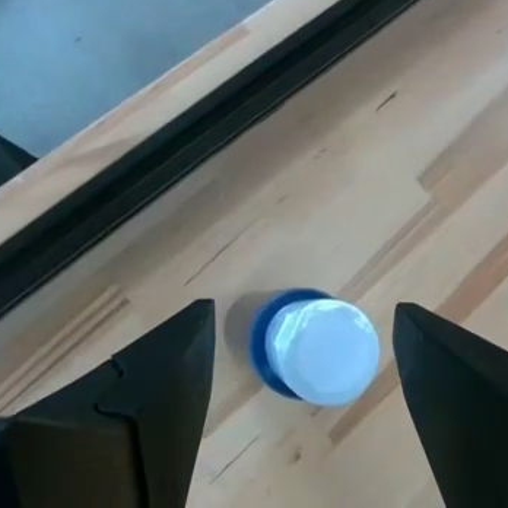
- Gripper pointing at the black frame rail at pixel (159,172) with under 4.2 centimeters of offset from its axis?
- no
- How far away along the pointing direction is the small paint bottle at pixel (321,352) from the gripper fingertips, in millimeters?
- 7 millimeters
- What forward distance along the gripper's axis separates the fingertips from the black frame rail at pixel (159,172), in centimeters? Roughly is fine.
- 11 centimeters
